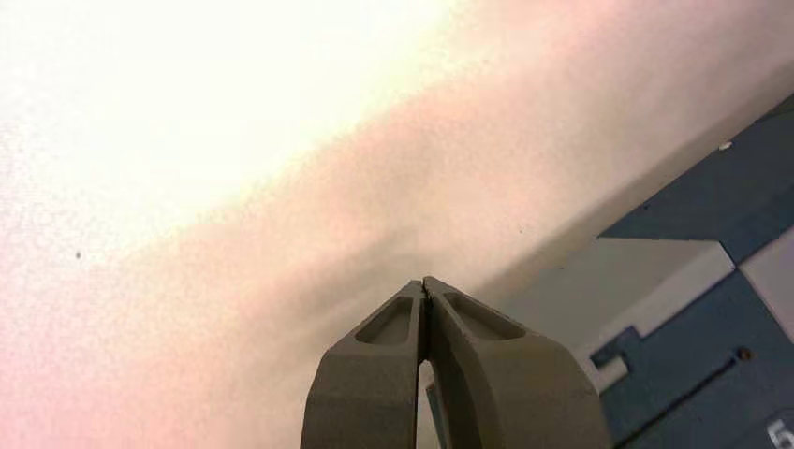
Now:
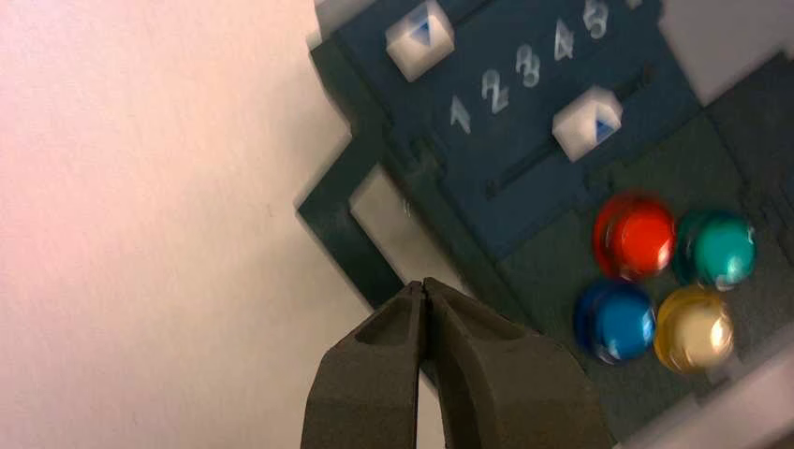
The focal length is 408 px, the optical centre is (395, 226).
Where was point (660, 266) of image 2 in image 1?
out of view
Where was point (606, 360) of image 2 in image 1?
out of view
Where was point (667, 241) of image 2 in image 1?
out of view
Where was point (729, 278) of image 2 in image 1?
out of view
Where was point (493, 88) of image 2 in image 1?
out of view
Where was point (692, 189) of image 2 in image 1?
out of view
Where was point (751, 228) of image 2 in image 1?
out of view
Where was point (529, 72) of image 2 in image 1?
out of view
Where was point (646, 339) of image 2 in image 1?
out of view
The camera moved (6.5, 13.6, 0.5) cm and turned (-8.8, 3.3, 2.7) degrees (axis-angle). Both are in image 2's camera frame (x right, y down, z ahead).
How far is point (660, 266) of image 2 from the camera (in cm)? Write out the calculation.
Same point in image 1: out of view, so can't triangulate
Estimated depth ≈ 14.2 cm
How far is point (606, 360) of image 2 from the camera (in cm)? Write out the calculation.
Same point in image 1: out of view, so can't triangulate
Estimated depth ≈ 14.9 cm
